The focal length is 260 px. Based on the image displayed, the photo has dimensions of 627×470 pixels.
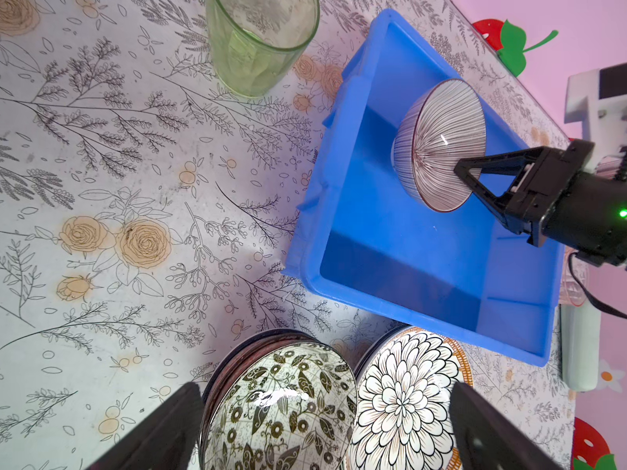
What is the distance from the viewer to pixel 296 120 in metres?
0.302

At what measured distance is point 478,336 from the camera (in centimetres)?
26.4

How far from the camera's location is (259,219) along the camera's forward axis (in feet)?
0.908

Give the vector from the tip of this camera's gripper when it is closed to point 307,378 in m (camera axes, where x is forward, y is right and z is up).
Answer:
(0.148, -0.009, -0.069)

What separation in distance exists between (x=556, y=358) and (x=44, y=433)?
0.780 meters

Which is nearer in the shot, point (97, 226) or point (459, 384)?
point (459, 384)

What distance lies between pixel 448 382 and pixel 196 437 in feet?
1.178

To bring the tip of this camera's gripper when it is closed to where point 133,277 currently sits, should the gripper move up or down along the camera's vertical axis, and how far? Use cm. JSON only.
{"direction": "up", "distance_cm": 2.1}

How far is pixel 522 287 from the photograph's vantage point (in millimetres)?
365

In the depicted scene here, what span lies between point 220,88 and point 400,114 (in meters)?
0.211

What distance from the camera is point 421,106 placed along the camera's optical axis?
0.237m

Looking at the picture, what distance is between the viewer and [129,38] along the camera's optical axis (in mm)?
243

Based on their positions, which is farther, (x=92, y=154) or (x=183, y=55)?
(x=183, y=55)

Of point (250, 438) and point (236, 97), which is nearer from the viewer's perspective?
point (250, 438)

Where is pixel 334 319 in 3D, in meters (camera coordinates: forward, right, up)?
(0.305, 0.025, -0.094)

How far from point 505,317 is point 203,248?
0.418m

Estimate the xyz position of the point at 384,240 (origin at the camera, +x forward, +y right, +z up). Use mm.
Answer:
(336, 92, -8)

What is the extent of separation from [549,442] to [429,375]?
0.411 meters

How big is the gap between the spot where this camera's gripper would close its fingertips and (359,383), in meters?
0.196

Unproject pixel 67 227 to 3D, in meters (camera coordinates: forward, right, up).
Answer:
(0.215, -0.190, 0.005)

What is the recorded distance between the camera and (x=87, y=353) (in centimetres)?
21.3

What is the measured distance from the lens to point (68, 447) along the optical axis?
0.204m

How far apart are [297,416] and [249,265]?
0.460ft

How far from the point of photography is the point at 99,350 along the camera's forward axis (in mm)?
217

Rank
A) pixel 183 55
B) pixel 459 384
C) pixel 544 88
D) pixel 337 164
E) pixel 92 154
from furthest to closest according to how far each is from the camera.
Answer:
pixel 544 88 → pixel 183 55 → pixel 92 154 → pixel 337 164 → pixel 459 384

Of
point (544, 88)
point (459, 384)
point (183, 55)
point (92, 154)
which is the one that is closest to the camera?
point (459, 384)

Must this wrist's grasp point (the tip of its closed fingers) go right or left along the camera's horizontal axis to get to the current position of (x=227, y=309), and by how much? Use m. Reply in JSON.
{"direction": "left", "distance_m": 0.088}
